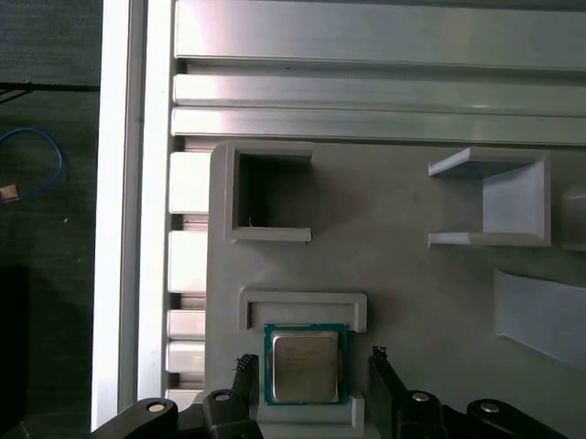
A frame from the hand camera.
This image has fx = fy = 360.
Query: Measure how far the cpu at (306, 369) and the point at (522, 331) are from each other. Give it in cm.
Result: roughly 10 cm
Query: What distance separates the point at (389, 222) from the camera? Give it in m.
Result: Looks like 0.18 m.
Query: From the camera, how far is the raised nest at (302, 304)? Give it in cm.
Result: Somewhere near 17 cm.
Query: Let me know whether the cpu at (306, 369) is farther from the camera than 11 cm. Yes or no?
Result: yes
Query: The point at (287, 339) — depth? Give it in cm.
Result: Its depth is about 16 cm.
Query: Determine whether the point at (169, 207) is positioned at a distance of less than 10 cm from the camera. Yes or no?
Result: no
